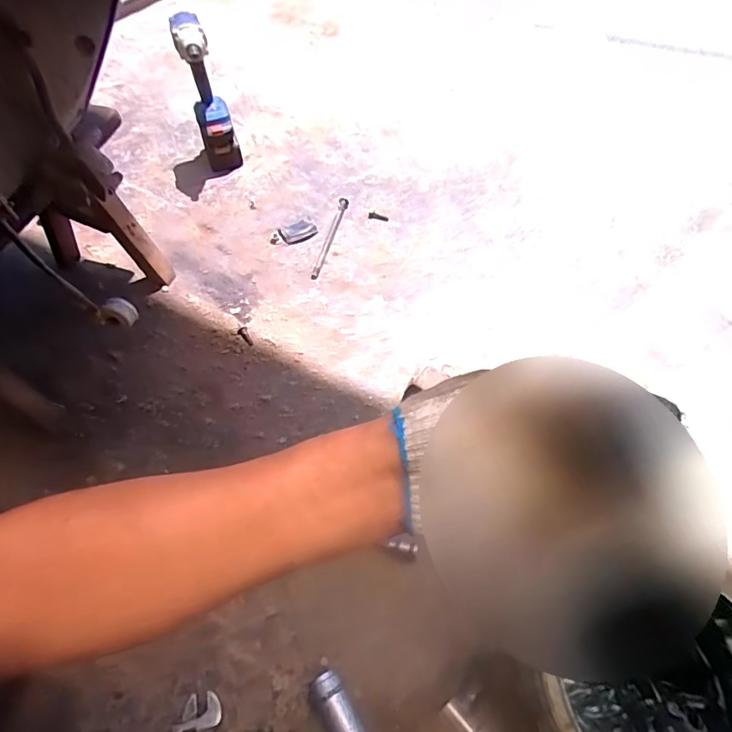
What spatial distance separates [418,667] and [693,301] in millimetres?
807

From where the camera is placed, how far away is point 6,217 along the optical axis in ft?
1.793

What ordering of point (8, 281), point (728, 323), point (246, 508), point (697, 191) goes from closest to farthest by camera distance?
point (246, 508), point (8, 281), point (728, 323), point (697, 191)

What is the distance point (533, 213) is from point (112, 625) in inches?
41.49

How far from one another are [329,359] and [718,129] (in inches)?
47.67

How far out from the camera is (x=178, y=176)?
3.693 ft

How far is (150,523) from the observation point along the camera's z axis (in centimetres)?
27.7

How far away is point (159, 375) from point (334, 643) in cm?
49.5

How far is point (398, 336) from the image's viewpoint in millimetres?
882

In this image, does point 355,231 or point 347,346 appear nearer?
point 347,346

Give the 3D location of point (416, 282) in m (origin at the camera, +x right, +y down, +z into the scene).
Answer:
(0.098, -0.162, 0.949)

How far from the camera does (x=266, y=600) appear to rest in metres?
0.625

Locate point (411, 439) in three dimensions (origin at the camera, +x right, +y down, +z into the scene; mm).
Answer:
(24, 40, 262)

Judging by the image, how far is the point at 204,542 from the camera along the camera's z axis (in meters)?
0.275

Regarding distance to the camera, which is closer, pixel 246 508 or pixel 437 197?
pixel 246 508

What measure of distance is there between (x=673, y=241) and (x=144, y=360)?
1.059 metres

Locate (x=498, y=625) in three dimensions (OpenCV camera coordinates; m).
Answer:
(0.161, 0.316, 0.594)

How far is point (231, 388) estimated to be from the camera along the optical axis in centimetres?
80.3

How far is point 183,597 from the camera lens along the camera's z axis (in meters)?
0.274

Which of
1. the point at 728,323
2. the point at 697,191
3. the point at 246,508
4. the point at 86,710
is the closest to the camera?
the point at 246,508

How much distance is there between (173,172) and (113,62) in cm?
63.7

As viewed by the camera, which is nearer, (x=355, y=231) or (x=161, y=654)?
(x=161, y=654)

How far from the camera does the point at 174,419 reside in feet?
2.550
